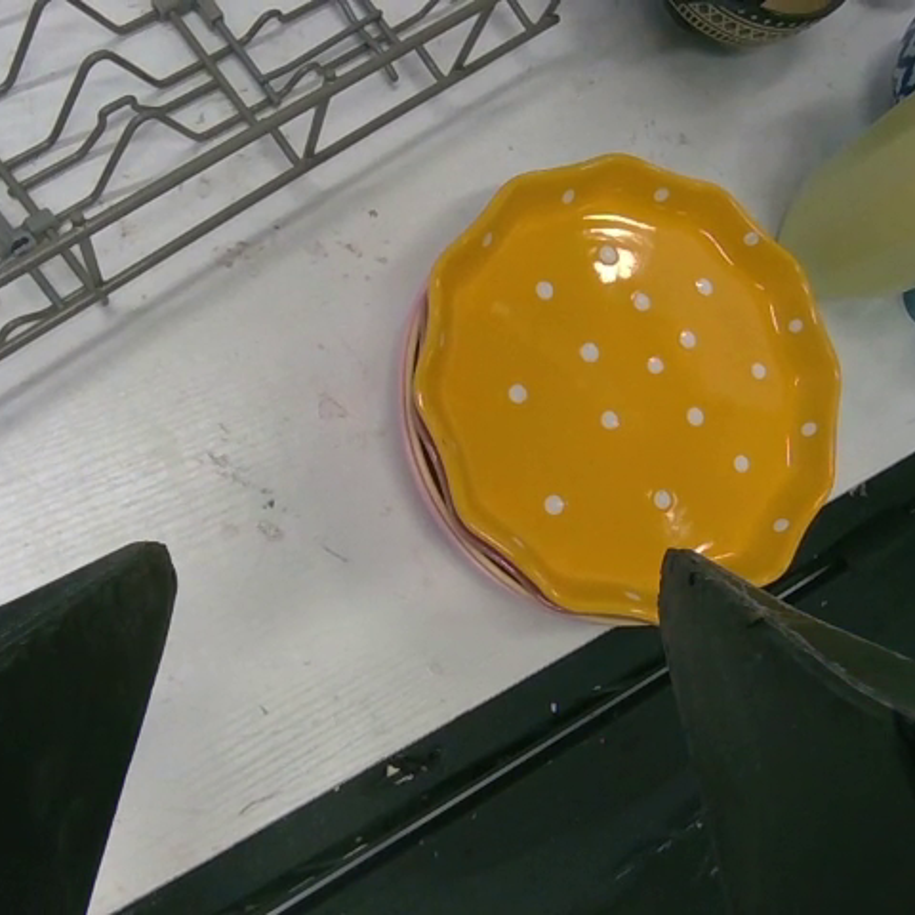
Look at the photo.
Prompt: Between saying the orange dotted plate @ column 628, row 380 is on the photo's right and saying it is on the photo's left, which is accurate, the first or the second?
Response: the first

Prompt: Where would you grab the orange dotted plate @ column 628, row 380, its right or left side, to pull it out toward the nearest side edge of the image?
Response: right

